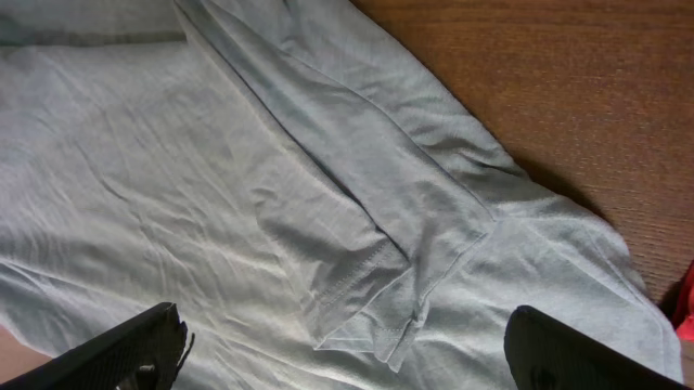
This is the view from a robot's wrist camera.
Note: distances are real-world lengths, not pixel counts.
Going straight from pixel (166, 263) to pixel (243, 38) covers 16.6 centimeters.
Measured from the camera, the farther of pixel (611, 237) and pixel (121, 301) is pixel (121, 301).
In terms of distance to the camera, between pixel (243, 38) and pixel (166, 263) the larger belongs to pixel (166, 263).
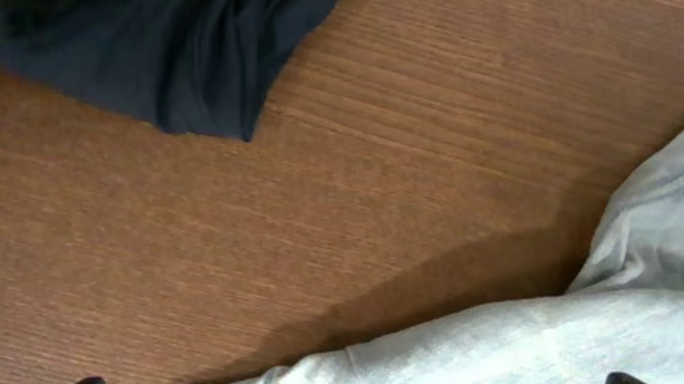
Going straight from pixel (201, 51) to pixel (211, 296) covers 10.2 centimeters.
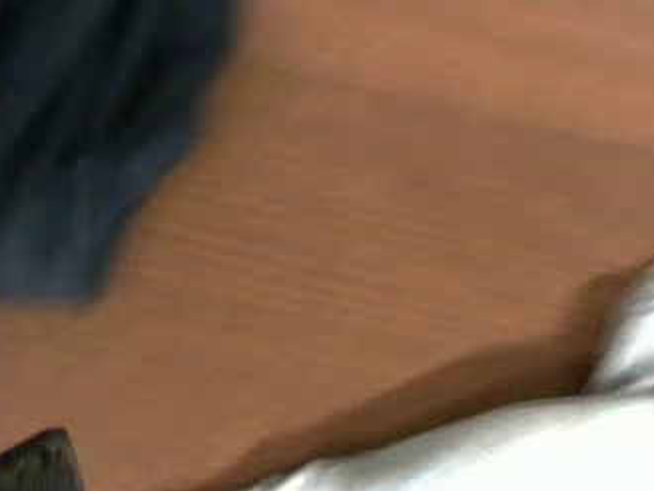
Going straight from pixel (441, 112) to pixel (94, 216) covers 15.0 centimeters.
